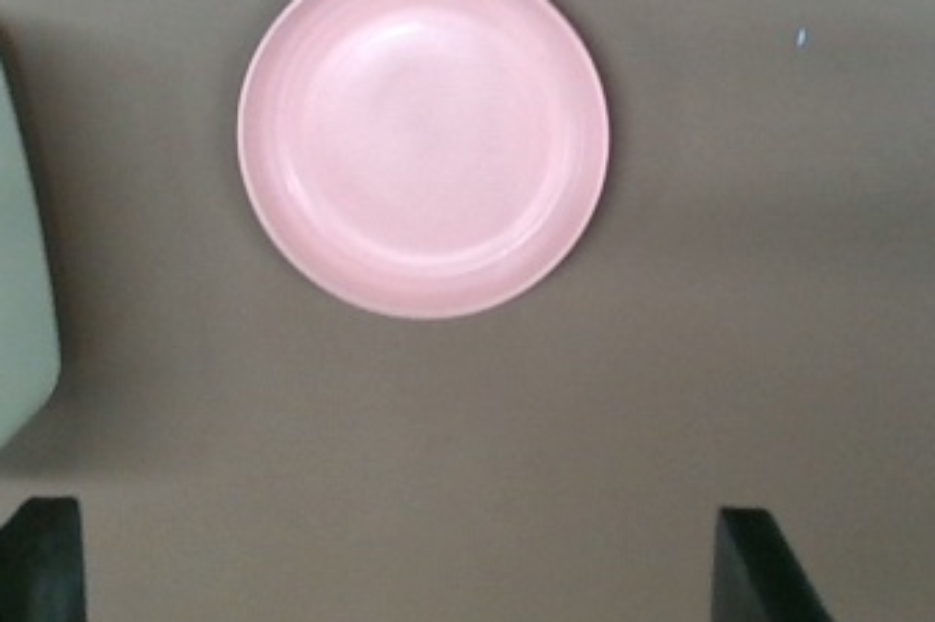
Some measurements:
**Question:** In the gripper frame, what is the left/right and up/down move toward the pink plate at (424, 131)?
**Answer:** 0.6 in left / 1.6 in up

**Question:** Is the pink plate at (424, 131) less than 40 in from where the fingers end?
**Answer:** yes

